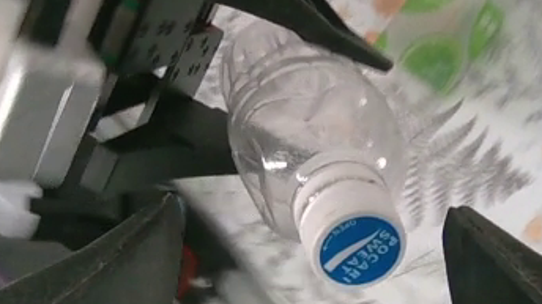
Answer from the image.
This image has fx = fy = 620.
- How far does the white cap sit from the gripper fingertips?
- 0.028 m.
